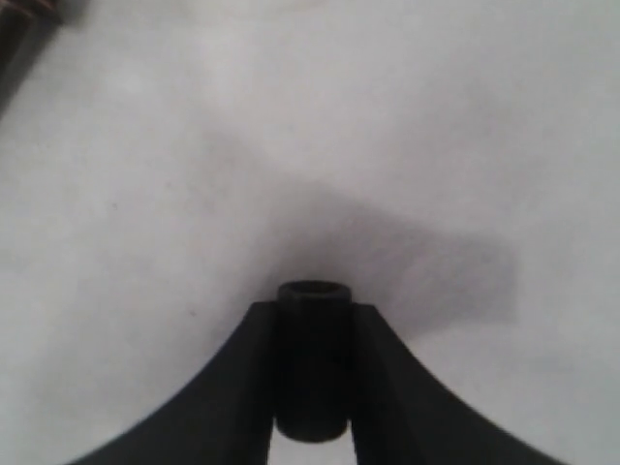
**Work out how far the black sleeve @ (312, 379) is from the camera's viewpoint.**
Roughly 10.2 centimetres

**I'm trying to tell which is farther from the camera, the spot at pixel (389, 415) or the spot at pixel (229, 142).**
The spot at pixel (229, 142)

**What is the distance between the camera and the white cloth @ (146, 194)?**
Roughly 11.2 centimetres

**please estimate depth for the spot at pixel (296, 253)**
Roughly 11.7 centimetres

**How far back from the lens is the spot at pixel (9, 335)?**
Roughly 11.3 centimetres

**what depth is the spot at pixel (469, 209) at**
Roughly 11.9 centimetres

